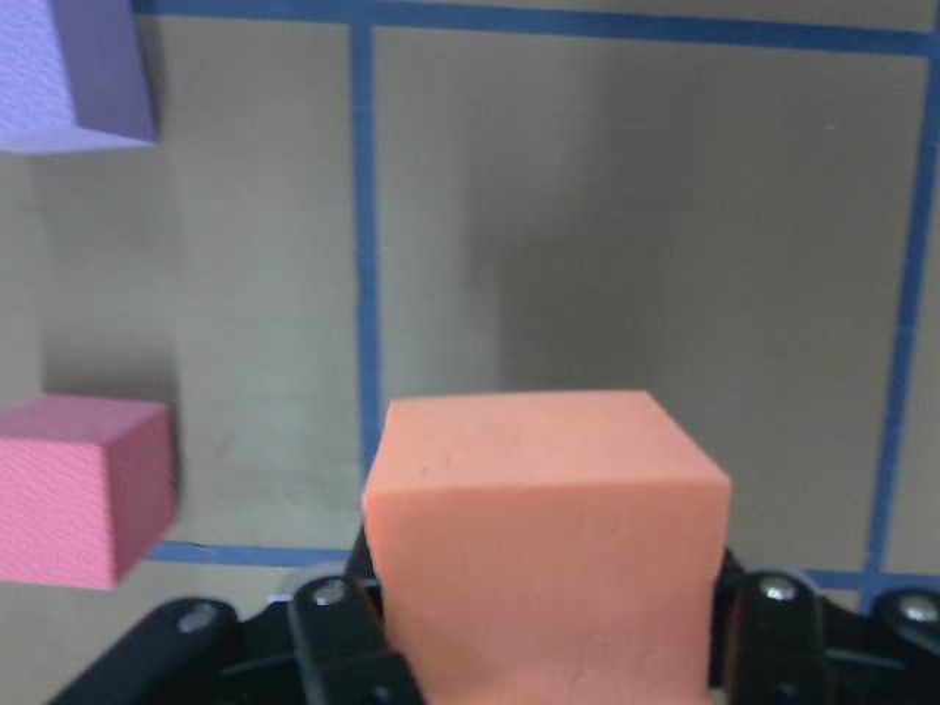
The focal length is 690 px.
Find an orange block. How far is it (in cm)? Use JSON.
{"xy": [547, 528], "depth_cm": 11.8}
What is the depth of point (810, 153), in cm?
29.4
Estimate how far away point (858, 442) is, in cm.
32.3
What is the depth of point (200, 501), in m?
0.337
